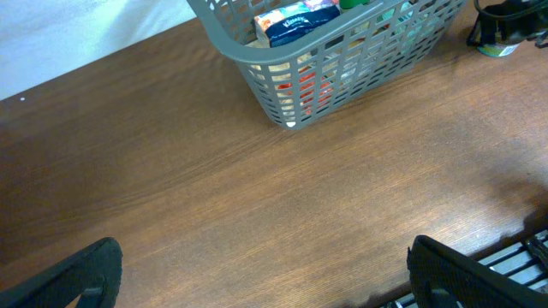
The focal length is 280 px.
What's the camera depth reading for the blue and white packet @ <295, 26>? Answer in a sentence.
By my estimate, the blue and white packet @ <295, 26> is 52.2 cm from the camera.
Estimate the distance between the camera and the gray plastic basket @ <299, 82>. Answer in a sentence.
The estimated depth of the gray plastic basket @ <299, 82> from the camera is 37.0 cm.
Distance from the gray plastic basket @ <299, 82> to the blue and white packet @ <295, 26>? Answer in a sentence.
The real-world distance between the blue and white packet @ <295, 26> and the gray plastic basket @ <299, 82> is approximately 20.9 cm.
